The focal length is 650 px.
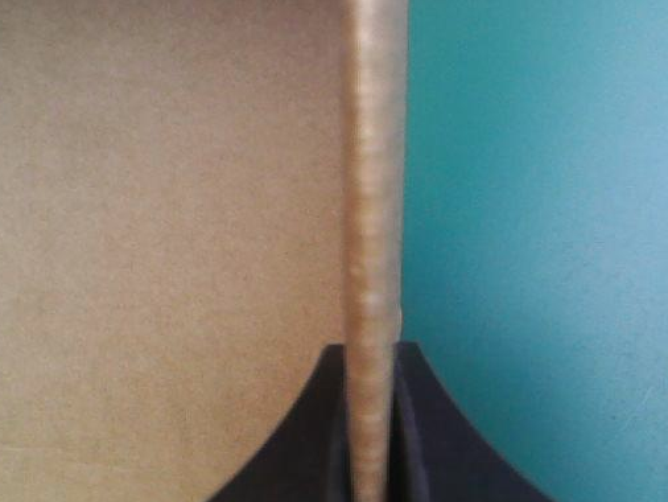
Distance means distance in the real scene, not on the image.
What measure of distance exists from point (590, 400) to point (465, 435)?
0.935 ft

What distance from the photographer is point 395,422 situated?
0.305 feet

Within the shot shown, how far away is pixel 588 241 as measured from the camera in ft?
1.20

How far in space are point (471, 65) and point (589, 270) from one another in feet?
0.52

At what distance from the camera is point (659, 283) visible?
0.34 meters

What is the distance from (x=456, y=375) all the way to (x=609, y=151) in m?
0.16

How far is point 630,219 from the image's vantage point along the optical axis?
36.0 centimetres

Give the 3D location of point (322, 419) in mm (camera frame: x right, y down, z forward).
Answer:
(-2, 23, 92)

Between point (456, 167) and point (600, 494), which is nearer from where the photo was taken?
point (600, 494)

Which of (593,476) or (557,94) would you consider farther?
(557,94)

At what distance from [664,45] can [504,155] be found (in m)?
0.11

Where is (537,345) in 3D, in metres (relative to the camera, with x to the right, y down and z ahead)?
(0.113, 0.052, 0.360)

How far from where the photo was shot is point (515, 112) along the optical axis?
16.02 inches

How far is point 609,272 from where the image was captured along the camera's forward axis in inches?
14.03

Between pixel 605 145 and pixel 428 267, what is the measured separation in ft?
0.42

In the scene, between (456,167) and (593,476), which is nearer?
(593,476)

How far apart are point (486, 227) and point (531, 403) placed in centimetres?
10.4

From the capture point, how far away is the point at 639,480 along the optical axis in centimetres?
32.2

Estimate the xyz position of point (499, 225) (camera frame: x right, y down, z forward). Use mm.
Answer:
(100, -15, 388)

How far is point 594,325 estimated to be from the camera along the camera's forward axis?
35.1cm

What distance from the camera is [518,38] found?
0.42 meters
